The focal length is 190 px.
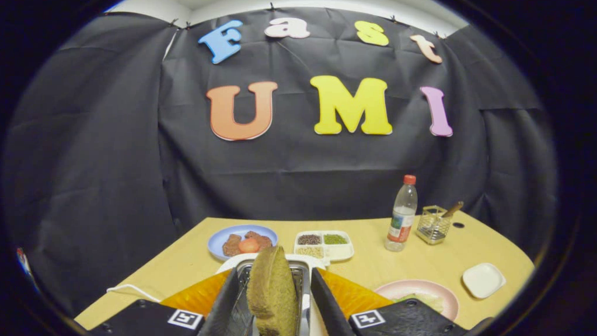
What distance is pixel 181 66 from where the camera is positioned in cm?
65.4

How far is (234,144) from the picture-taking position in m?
0.77

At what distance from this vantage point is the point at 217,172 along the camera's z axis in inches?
30.00

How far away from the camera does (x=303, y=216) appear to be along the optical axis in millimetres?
803

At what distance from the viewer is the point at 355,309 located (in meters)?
0.07

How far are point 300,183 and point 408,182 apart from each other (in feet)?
1.53

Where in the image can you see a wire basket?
[435, 224]

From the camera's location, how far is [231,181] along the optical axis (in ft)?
2.54

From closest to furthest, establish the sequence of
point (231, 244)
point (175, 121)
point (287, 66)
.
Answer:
point (231, 244), point (175, 121), point (287, 66)

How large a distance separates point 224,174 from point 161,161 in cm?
30.9

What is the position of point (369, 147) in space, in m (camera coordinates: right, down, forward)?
(0.314, -0.108, 0.794)

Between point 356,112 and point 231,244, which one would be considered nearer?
point 231,244

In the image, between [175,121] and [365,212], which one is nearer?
[175,121]

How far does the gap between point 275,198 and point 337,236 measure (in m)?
0.36

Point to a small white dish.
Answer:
(483,279)

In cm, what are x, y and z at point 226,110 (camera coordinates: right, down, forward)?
(-30.8, -29.9, 75.4)

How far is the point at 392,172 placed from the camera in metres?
0.80

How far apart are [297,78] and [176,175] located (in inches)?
29.55

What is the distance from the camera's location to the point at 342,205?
0.81 meters

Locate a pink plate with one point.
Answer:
(447, 297)

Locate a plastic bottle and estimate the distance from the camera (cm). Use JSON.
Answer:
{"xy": [402, 213], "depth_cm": 41.3}
